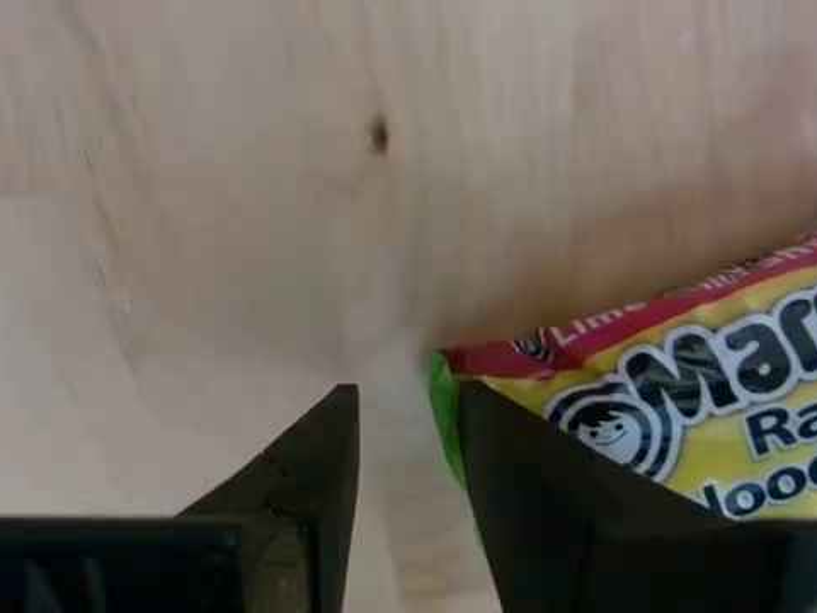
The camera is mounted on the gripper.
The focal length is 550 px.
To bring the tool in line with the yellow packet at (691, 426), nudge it right.
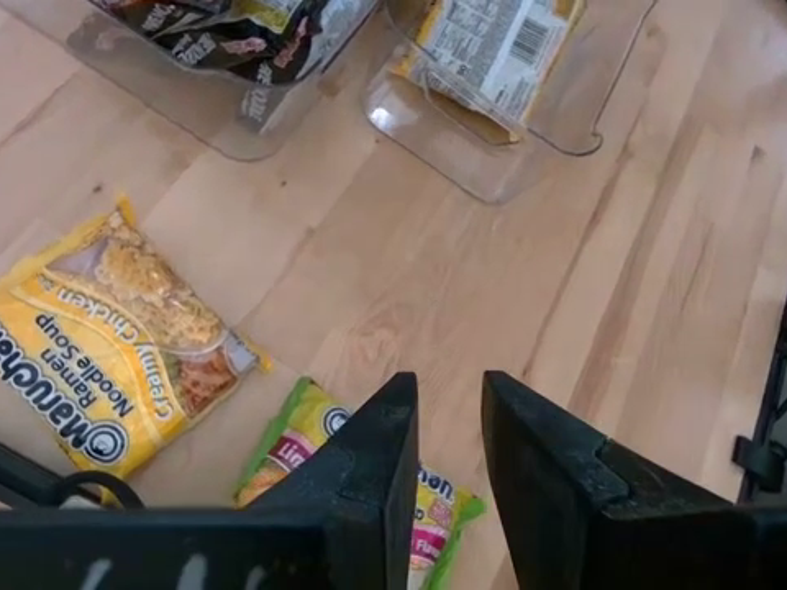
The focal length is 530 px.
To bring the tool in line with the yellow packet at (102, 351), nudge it left.
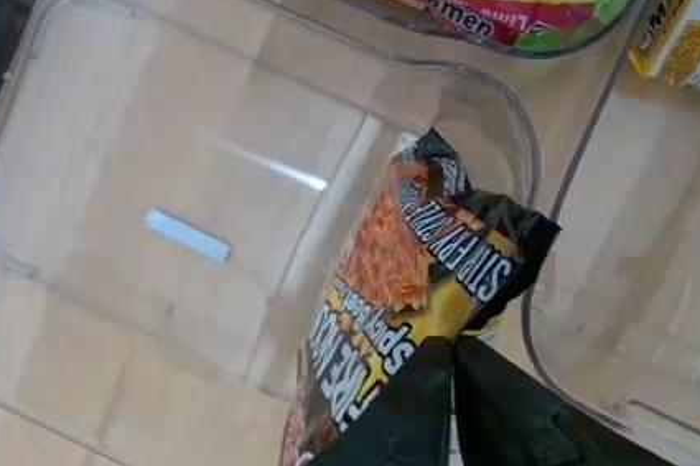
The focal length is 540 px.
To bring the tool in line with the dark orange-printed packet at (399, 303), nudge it left.
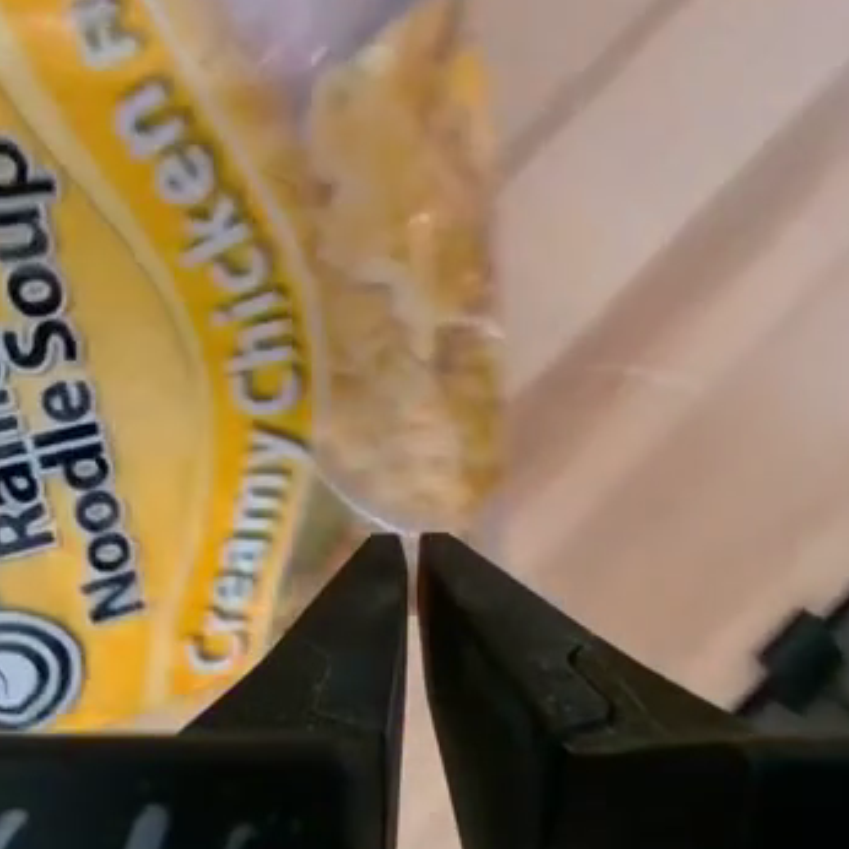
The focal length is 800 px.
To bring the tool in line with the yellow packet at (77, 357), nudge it left.
